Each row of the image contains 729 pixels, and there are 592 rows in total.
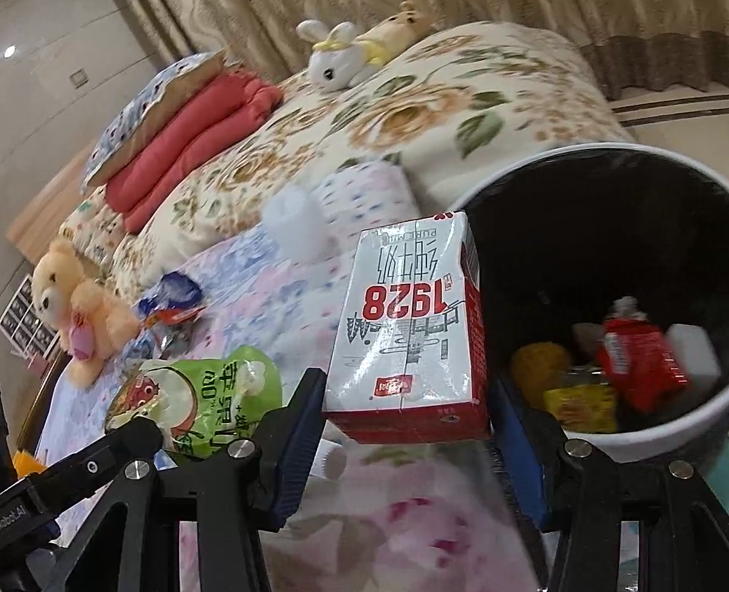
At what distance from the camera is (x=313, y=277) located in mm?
327

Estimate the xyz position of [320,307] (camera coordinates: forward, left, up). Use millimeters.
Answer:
(294, 35, -9)

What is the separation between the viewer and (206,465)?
0.073m

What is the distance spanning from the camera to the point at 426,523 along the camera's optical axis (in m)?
0.148

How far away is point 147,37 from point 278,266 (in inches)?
80.30

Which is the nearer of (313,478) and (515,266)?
(313,478)

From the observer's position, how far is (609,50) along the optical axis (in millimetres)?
966

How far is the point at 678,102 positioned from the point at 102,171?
6.613 ft

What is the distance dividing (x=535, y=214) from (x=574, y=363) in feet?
0.415

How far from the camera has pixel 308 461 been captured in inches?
3.67

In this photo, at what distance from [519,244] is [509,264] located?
0.017m

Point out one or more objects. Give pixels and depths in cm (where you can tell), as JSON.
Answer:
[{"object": "teddy bear", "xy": [79, 308]}, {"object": "yellow wrapper", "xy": [579, 404], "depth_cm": 18.8}, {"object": "white block", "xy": [694, 350], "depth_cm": 16.5}, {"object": "white milk carton", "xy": [410, 326], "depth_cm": 11.5}, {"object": "red packet", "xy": [640, 362], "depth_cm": 17.9}]

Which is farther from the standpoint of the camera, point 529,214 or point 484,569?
point 529,214

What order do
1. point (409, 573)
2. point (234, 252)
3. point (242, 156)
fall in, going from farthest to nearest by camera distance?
point (242, 156)
point (234, 252)
point (409, 573)

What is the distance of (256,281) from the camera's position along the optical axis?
38.5cm

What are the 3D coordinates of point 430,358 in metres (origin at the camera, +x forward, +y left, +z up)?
(0.105, -0.019, -0.018)

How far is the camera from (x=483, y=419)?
101mm

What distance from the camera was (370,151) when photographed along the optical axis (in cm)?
45.7
